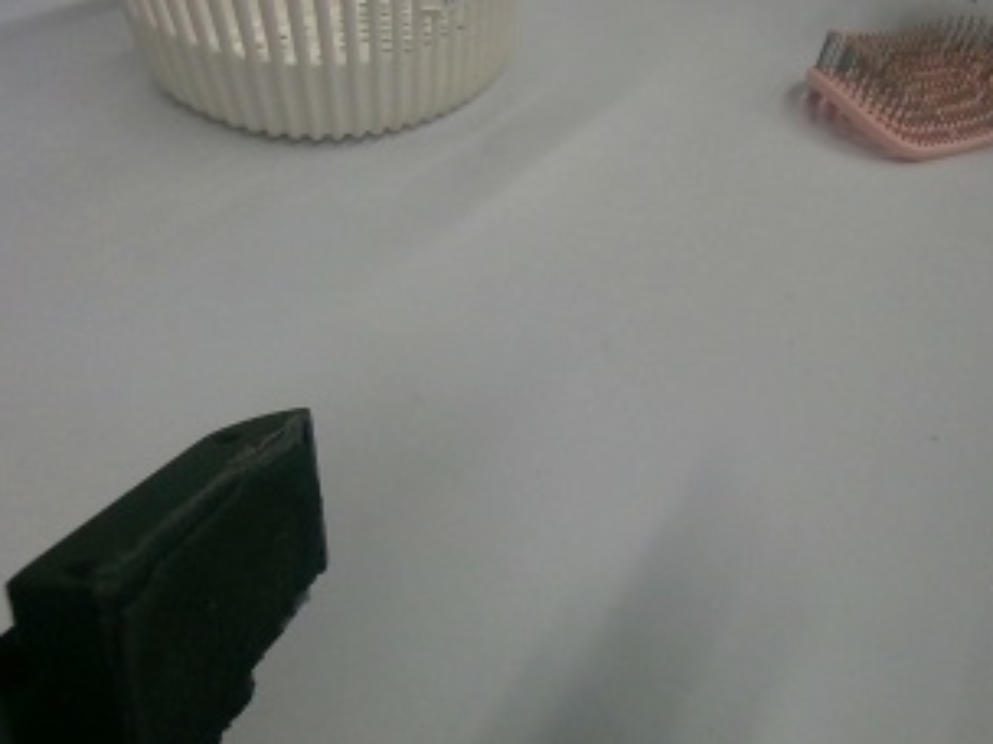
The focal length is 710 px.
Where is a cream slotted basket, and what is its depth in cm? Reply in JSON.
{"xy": [295, 66], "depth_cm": 23.1}
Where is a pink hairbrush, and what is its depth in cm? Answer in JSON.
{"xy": [929, 86], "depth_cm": 35.0}
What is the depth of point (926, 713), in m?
0.164
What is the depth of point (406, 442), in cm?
18.7
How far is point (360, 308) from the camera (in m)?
0.214
